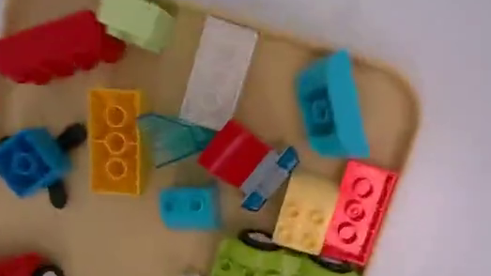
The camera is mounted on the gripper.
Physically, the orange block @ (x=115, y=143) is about 0.07 m in length.
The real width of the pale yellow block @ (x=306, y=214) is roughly 0.03 m.
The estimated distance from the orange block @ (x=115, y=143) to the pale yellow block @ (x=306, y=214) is 0.13 m.
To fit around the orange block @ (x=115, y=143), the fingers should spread 0.03 m.
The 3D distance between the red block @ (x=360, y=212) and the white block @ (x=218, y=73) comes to 0.13 m.
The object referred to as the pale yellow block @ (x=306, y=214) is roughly 0.05 m long.
